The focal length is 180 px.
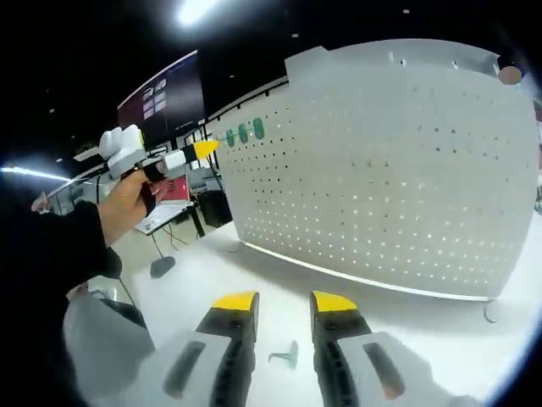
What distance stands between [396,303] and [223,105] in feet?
16.720

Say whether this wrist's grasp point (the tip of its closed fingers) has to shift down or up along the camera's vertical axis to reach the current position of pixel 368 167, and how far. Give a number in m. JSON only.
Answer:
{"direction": "up", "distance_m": 0.114}

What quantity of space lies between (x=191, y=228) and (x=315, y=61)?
359.9 cm

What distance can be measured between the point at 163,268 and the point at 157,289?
0.299 ft

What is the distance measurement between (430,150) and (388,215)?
0.389ft

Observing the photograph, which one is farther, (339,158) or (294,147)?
(294,147)

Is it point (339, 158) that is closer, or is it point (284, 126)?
point (339, 158)

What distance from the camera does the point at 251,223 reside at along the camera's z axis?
0.479 m

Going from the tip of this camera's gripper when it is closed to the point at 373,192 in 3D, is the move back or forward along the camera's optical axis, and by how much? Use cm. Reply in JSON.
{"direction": "forward", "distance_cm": 11.5}

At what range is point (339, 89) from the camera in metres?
0.210

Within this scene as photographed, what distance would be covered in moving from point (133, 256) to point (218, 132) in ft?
10.147

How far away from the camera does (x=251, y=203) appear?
44.3cm

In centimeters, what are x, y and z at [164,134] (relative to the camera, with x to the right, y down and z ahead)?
(-48.9, -31.0, 59.1)

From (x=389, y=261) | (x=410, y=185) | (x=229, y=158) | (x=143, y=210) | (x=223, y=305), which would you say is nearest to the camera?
(x=223, y=305)

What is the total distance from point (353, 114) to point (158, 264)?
2.063ft

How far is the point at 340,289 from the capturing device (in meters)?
0.311

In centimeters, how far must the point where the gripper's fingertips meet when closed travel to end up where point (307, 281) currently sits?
25.1

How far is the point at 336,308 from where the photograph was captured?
0.279 feet

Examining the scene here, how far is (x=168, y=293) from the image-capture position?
1.169ft

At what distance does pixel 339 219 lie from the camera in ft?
0.981

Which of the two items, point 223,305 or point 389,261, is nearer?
point 223,305

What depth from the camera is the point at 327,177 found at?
284 mm

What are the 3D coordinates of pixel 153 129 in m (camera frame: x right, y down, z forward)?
(-0.560, -0.347, 0.585)

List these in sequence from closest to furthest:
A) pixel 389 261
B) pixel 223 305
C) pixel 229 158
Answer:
pixel 223 305, pixel 389 261, pixel 229 158

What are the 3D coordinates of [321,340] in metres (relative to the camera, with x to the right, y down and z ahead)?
(0.018, 0.058, 0.062)

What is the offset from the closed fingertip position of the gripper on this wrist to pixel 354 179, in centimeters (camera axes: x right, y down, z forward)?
(10.0, -9.9, 12.7)

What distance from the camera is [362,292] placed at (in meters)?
0.290
